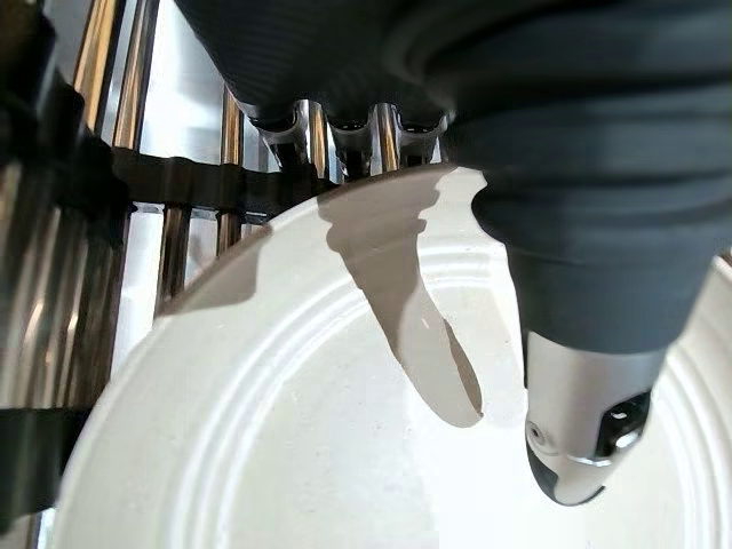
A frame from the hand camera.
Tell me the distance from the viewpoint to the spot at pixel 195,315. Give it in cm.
Its depth is about 10.2 cm.

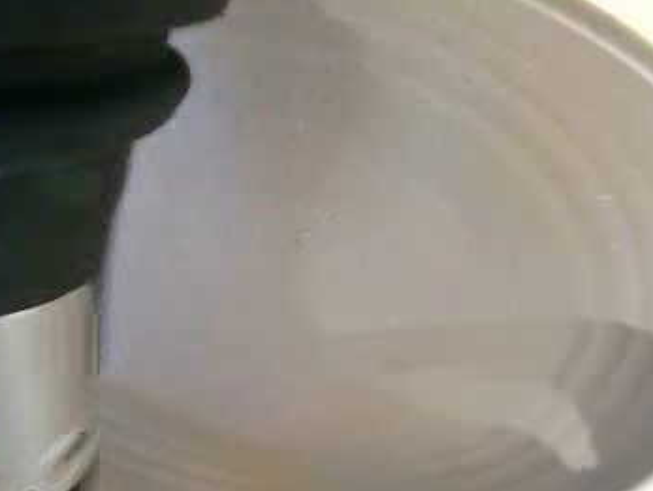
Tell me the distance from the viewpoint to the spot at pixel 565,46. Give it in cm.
Its depth is about 7.4 cm.

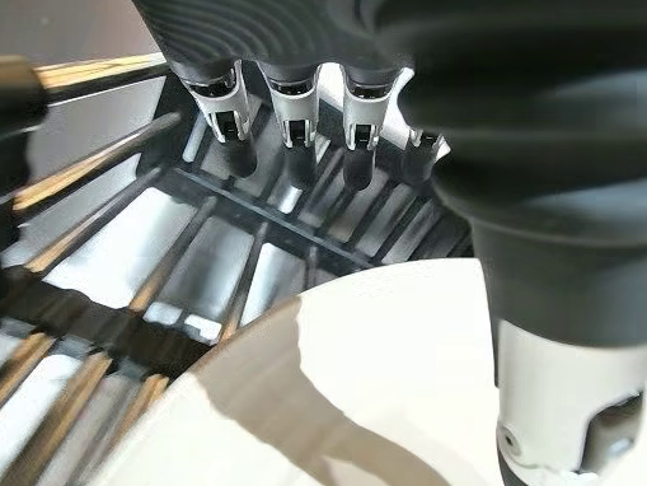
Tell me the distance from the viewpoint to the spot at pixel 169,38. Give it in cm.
Its depth is about 9.1 cm.

